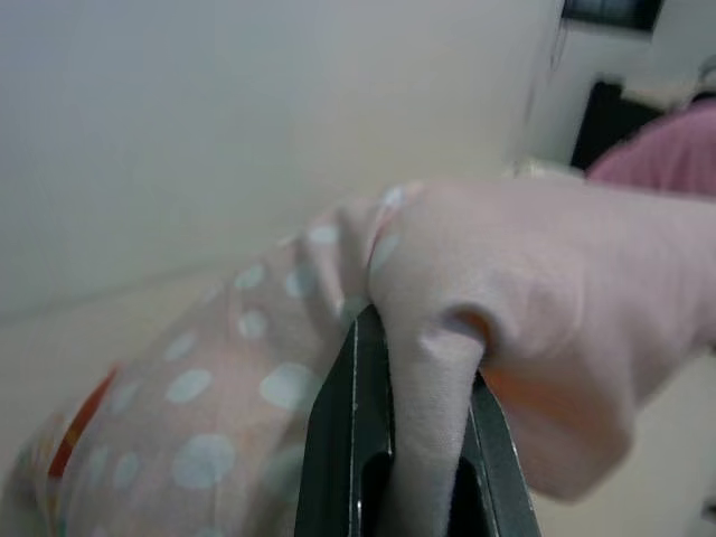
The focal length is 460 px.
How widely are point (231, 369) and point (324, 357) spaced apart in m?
0.022

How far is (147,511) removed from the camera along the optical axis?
8.9cm

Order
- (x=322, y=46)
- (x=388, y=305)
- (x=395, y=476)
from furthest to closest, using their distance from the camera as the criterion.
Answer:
(x=322, y=46) → (x=388, y=305) → (x=395, y=476)

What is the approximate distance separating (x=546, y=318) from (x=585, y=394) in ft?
0.085

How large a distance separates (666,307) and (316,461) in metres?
0.101

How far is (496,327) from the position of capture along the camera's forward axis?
79 millimetres

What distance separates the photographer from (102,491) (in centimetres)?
9.7

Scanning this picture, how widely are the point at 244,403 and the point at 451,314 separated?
5.2 cm

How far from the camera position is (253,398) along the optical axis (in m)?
0.101

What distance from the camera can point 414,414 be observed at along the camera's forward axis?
0.068 m

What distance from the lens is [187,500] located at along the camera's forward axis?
0.087 meters

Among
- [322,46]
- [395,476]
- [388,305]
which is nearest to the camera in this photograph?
[395,476]

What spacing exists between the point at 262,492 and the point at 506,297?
59 mm

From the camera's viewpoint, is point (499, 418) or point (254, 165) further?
point (254, 165)

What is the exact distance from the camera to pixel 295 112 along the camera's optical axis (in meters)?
0.870

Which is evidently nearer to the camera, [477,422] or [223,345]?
[477,422]

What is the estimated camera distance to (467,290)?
0.079 metres

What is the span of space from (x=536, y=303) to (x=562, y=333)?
1.1 centimetres

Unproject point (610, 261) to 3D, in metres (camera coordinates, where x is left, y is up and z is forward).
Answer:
(-0.061, 0.001, 0.112)

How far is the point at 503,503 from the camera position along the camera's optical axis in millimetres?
61

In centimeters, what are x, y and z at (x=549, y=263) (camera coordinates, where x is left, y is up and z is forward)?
(-4.0, 0.1, 9.7)

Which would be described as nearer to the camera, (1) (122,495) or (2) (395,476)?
(2) (395,476)

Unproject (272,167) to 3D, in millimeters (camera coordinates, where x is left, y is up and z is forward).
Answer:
(173, 191, 883)
